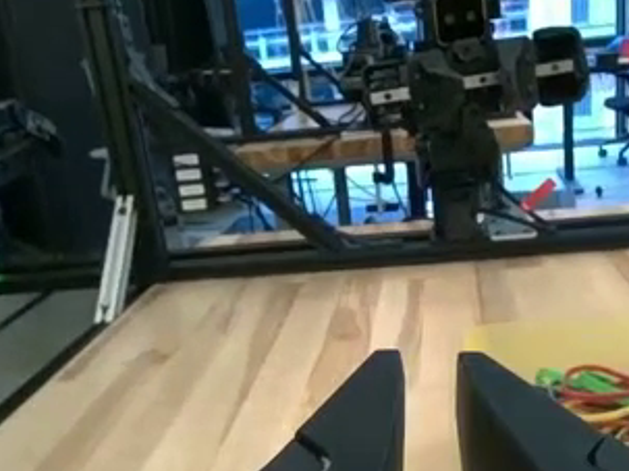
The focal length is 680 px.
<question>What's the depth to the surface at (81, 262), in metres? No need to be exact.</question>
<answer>0.87 metres</answer>
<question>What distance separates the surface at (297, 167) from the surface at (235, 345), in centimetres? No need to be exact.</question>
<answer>123 centimetres</answer>
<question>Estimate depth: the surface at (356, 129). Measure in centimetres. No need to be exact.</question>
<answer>183 centimetres</answer>
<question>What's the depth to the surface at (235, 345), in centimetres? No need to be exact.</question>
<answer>61 centimetres</answer>
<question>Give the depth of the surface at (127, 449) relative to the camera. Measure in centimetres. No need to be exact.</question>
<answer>47 centimetres</answer>
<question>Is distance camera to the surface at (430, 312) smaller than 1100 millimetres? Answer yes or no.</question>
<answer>Yes</answer>
